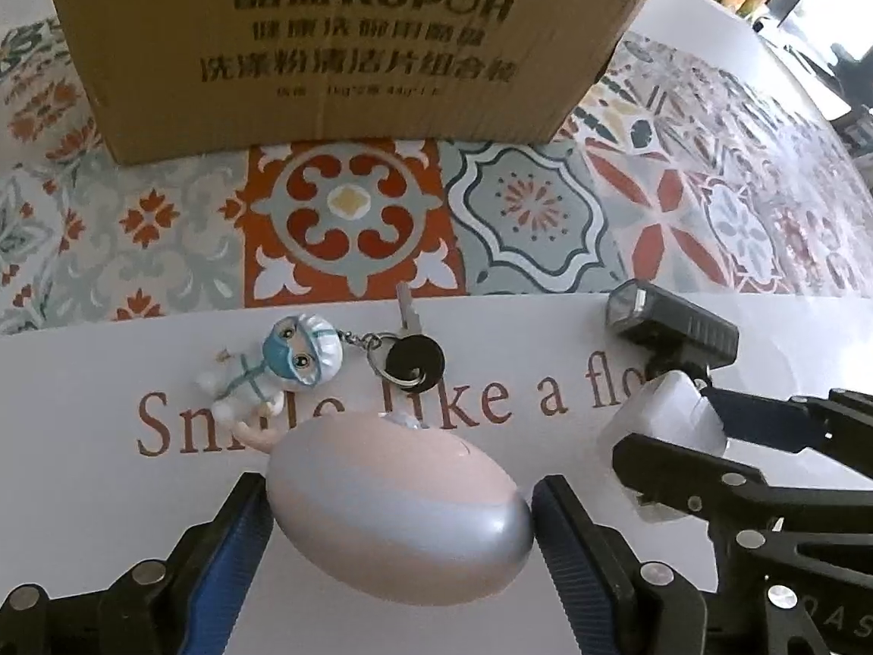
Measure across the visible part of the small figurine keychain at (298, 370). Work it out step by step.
Real size ≈ 8.3 cm
Opposite edges: (208, 397), (423, 334)
Size in the image = √((423 - 208)² + (397 - 334)²) = 224 px
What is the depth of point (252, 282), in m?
0.180
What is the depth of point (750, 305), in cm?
23.7
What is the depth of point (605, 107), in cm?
26.6
